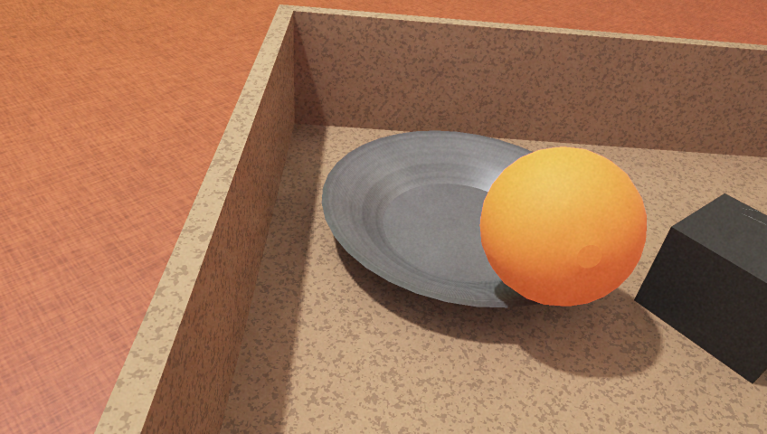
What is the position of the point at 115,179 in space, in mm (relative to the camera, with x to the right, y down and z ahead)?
(-145, -20, 308)

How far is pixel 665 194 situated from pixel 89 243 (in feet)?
1.03

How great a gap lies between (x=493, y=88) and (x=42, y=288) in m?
0.26

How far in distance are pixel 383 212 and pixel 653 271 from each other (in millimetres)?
129

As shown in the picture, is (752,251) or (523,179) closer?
(523,179)

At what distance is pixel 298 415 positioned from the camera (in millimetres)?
202

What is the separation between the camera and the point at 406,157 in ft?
1.05

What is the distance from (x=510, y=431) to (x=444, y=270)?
0.08 m

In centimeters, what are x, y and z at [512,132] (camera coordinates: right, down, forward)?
(8.4, -5.5, 37.2)

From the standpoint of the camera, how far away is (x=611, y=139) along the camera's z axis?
1.232ft

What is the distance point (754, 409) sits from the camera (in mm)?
221

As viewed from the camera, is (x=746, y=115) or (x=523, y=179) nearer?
(x=523, y=179)

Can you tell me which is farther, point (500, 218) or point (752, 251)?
point (752, 251)

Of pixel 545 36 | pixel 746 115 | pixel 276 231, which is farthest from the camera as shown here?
pixel 746 115

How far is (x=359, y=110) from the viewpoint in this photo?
361 millimetres

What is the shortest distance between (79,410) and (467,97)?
265 mm

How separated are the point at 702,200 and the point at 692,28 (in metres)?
0.36

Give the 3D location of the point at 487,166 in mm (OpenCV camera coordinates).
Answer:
(59, -29, 323)

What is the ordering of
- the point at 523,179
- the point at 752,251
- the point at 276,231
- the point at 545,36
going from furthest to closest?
the point at 545,36 > the point at 276,231 > the point at 752,251 > the point at 523,179

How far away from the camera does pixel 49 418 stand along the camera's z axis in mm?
196

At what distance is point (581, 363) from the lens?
23.1cm

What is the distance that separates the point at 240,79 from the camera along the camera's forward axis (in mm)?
417

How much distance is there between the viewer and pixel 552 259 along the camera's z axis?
19.5 cm
